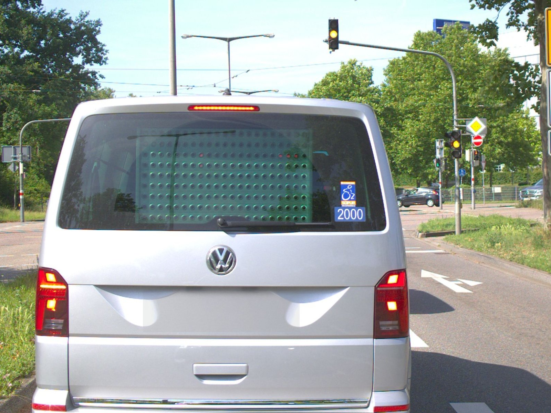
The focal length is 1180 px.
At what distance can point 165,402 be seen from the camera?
213 inches

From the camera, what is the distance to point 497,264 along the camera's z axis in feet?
78.6

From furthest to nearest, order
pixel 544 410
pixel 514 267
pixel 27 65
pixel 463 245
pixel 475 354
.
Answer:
pixel 27 65, pixel 463 245, pixel 514 267, pixel 475 354, pixel 544 410

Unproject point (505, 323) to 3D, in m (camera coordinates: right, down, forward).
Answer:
(2.61, 1.32, 13.36)

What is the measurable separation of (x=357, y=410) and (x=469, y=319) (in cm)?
869

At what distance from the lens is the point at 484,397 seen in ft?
28.2

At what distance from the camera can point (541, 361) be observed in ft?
34.3

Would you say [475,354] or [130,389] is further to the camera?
[475,354]

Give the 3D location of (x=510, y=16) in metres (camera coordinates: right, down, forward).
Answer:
(5.45, -4.37, 27.30)

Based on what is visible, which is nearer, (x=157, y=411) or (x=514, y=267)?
(x=157, y=411)

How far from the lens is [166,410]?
17.8ft

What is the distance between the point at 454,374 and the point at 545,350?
5.85 feet

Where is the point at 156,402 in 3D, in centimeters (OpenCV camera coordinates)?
(-54, 89, 538)

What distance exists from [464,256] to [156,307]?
21495mm

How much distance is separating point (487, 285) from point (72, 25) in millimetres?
64883

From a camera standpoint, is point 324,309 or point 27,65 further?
point 27,65

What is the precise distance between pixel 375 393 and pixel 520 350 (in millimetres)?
6112

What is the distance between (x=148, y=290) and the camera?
17.7ft

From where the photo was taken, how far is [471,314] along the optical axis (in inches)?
563

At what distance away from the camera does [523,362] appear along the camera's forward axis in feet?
34.2

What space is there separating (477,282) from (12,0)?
6392 cm

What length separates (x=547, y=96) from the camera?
89.8 ft

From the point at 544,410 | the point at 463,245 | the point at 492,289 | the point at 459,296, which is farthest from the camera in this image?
the point at 463,245
